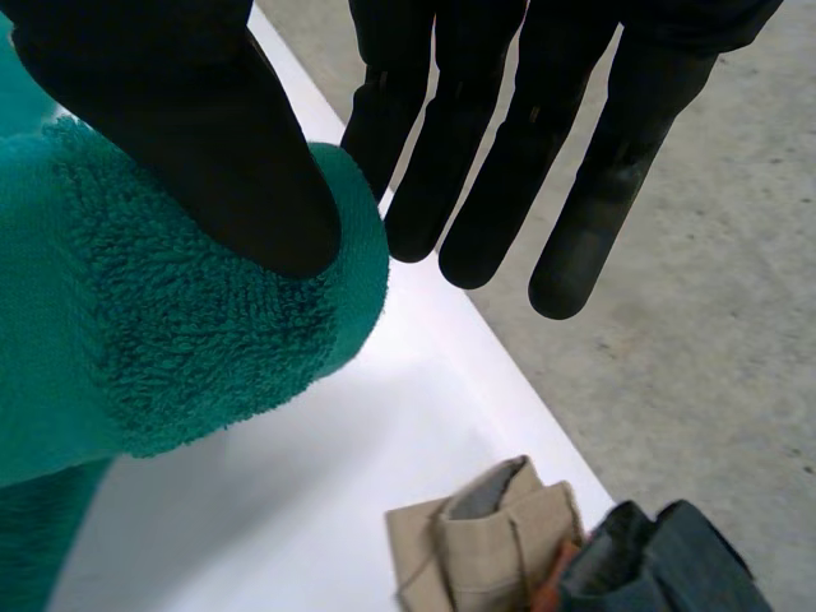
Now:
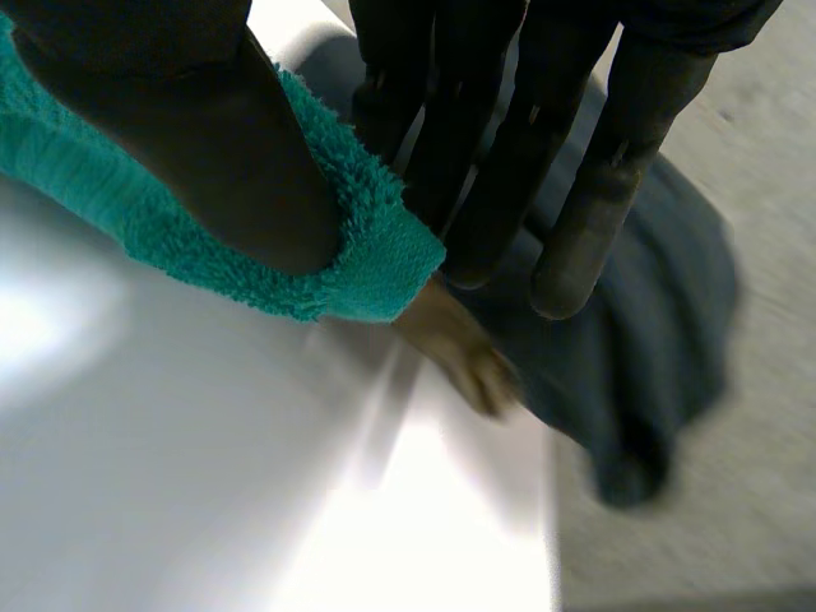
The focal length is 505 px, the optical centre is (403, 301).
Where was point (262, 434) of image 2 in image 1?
out of view
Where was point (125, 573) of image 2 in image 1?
out of view
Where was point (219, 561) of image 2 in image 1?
out of view
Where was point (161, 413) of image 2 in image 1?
out of view
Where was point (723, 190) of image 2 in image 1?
out of view
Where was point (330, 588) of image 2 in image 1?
out of view
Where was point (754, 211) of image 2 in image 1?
out of view
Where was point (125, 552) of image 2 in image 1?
out of view
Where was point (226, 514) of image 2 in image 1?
out of view
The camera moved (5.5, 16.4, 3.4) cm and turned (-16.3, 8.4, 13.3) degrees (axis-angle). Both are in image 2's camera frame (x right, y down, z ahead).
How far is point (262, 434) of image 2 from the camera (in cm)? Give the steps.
In image 1: out of view, so can't triangulate
Depth by eye ≈ 21.4 cm
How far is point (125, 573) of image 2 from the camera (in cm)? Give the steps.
In image 1: out of view, so can't triangulate
Depth by eye ≈ 16.1 cm
